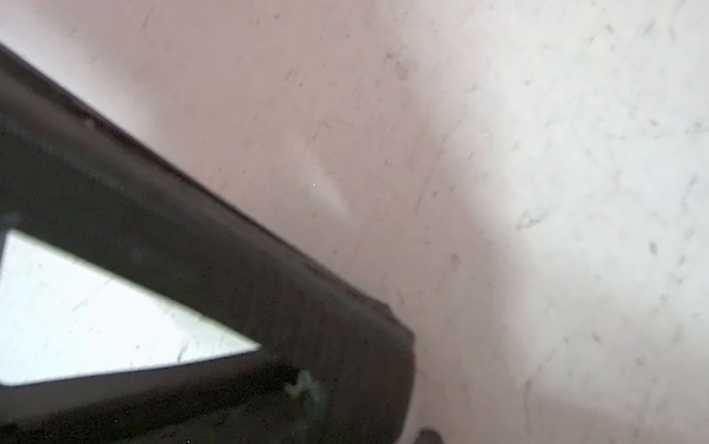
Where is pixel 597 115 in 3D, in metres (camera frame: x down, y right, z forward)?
(-0.018, 0.044, 0.102)

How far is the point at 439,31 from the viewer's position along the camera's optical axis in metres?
0.121

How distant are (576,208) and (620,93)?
0.068 feet

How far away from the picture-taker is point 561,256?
10.4cm

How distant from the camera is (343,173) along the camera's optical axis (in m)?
0.128

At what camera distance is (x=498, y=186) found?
0.111 metres

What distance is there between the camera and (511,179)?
0.109 m

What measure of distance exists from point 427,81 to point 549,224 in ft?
0.122

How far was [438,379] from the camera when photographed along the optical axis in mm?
113

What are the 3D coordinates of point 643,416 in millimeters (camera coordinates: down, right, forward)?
(28, 46, 96)

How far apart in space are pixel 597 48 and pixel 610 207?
0.027 metres

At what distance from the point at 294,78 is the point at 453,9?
0.041 meters

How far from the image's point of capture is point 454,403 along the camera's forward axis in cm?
11.2

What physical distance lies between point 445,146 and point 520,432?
5.0 centimetres

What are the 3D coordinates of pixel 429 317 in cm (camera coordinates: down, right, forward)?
(1.6, 1.4, 11.5)

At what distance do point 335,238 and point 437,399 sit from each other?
0.118 feet

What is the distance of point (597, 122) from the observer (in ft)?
0.336

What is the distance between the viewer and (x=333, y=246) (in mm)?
127
